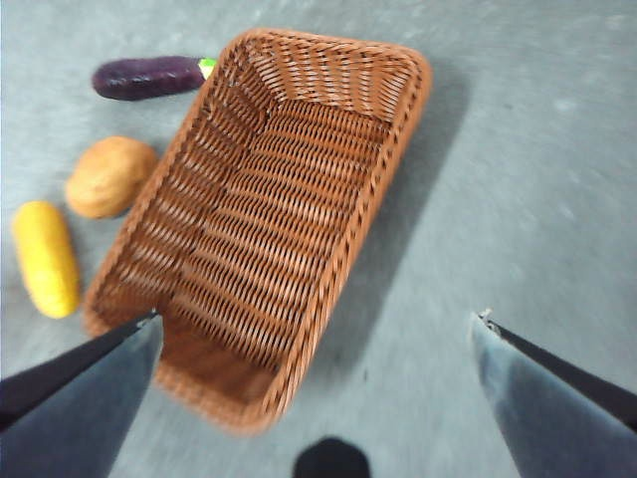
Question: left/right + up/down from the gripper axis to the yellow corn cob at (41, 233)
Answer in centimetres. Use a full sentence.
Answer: The sideways and vertical offset from the gripper's axis to the yellow corn cob at (41, 233) is 26.4 centimeters left and 7.6 centimeters down.

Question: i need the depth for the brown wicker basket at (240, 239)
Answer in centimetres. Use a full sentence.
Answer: The distance between the lens and the brown wicker basket at (240, 239) is 37.1 centimeters.

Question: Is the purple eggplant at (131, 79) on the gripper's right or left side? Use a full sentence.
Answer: Compared with the jaws, the purple eggplant at (131, 79) is off to the left.

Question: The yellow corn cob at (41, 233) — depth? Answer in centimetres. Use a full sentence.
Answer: The distance between the lens and the yellow corn cob at (41, 233) is 42.0 centimeters.

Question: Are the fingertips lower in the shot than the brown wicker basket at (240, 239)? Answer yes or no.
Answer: Yes.

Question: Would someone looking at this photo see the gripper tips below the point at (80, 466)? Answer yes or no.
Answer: No.

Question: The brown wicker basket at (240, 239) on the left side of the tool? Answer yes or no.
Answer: Yes.

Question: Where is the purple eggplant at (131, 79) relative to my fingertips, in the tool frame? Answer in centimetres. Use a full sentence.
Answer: In the end effector's own frame, reaching the purple eggplant at (131, 79) takes a move of 19.2 centimeters left, 5.7 centimeters up and 35.8 centimeters forward.

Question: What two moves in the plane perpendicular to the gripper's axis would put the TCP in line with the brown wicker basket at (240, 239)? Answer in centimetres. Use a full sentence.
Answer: To center the brown wicker basket at (240, 239) on the tool axis, the gripper moves 7.1 centimeters left and 6.3 centimeters down.

